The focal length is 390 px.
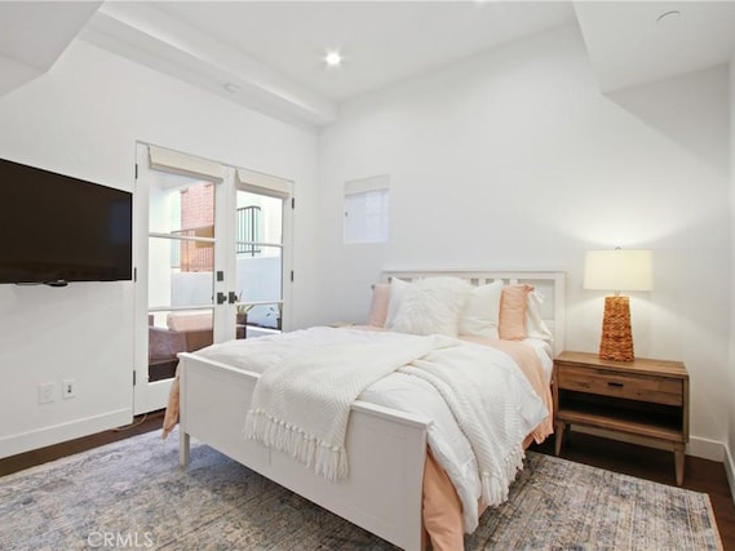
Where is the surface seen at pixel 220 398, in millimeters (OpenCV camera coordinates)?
(-794, 659, 2094)

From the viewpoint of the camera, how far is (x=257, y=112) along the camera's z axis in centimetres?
396

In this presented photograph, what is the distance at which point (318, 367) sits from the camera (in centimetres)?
179

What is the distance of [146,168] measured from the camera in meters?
3.09

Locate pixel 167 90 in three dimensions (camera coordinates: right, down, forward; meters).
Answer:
(-1.66, -1.53, 3.21)

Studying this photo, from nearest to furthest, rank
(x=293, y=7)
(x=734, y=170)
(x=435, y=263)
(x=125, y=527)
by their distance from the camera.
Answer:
(x=125, y=527)
(x=734, y=170)
(x=293, y=7)
(x=435, y=263)

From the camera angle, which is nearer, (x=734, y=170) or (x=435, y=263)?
(x=734, y=170)

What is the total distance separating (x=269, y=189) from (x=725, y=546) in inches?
157

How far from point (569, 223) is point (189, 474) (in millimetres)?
3074

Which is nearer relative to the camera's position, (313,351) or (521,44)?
(313,351)

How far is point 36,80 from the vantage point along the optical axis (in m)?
2.50

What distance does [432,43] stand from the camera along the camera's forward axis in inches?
131

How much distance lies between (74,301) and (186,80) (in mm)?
2027

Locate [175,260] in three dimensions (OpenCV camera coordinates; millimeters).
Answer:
(-1655, -133, 3331)

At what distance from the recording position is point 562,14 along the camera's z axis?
296cm

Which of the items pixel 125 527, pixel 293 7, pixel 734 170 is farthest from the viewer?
pixel 293 7

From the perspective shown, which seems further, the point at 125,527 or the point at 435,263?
the point at 435,263

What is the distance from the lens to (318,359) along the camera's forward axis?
1.87m

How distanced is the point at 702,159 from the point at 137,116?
157 inches

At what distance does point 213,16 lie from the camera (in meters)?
2.92

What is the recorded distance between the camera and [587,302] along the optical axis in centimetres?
295

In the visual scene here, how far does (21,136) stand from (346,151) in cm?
281

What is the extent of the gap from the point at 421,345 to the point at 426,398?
62 centimetres
